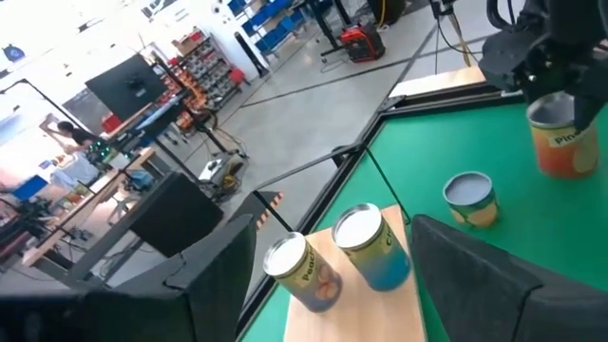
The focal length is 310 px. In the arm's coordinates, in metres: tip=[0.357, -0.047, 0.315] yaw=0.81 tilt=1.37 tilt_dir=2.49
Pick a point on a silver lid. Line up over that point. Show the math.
Silver lid: at (467, 188)
Going straight down, the gripper lands: below the picture
Gap right in the picture ≈ 0.103 m
Gap up in the picture ≈ 0.269 m
Picture right, in the arm's axes = (cos(yaw), sin(yaw)) = (cos(0.81), sin(0.81)) = (0.689, 0.724)
Picture up, in the arm's axes = (-sin(yaw), cos(yaw)) = (-0.724, 0.689)
Move = gap right × picture right + gap up × picture up = 0.103 × (0.689, 0.724) + 0.269 × (-0.724, 0.689) = (-0.124, 0.260) m
Goal = tip + move = (0.357, -0.047) + (-0.124, 0.260) = (0.233, 0.213) m
Distance to move = √((-0.124)² + 0.260²) = 0.288 m
Lined up to begin with (within 0.02 m)? 0.288 ≥ 0.02, so no
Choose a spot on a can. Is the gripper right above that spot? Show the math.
Can: at (362, 232)
Going straight down, the gripper lands: below the picture
Gap right in the picture ≈ -0.039 m
Gap up in the picture ≈ 0.183 m
Picture right, in the arm's axes = (cos(yaw), sin(yaw)) = (cos(0.81), sin(0.81)) = (0.689, 0.724)
Picture up, in the arm's axes = (-sin(yaw), cos(yaw)) = (-0.724, 0.689)
Move = gap right × picture right + gap up × picture up = -0.039 × (0.689, 0.724) + 0.183 × (-0.724, 0.689) = (-0.159, 0.098) m
Goal = tip + move = (0.357, -0.047) + (-0.159, 0.098) = (0.198, 0.051) m
Distance to move = √((-0.159)² + 0.098²) = 0.187 m
Lined up (within 0.02 m)? 0.187 ≥ 0.02, so no
